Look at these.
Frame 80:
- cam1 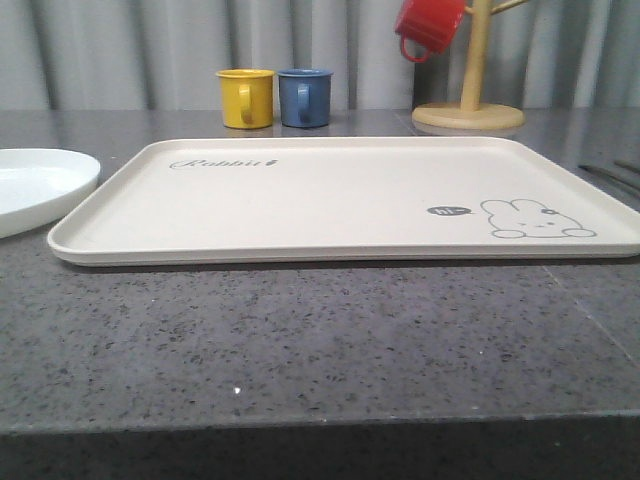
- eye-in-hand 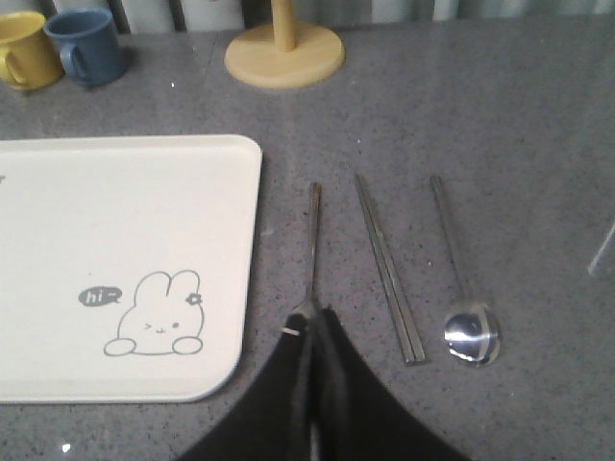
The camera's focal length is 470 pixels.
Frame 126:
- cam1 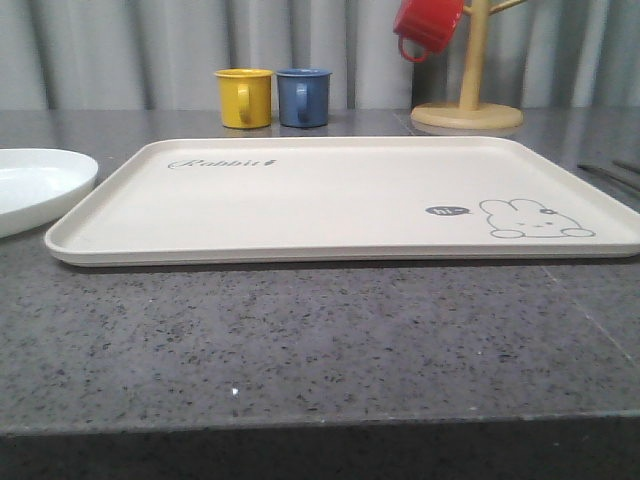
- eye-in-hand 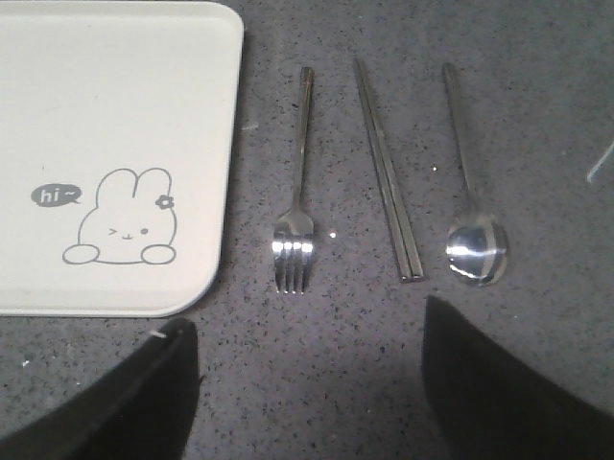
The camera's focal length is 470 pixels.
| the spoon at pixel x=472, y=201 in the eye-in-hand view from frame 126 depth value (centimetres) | 30.9 |
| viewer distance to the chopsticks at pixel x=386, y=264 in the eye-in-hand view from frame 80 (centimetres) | 36.6 |
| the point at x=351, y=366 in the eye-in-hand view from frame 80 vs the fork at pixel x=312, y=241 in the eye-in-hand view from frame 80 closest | point at x=351, y=366 in the eye-in-hand view from frame 80 |
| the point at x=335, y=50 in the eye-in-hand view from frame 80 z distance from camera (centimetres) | 57.9 |
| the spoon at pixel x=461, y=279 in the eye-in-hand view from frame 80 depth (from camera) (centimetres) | 35.6 |
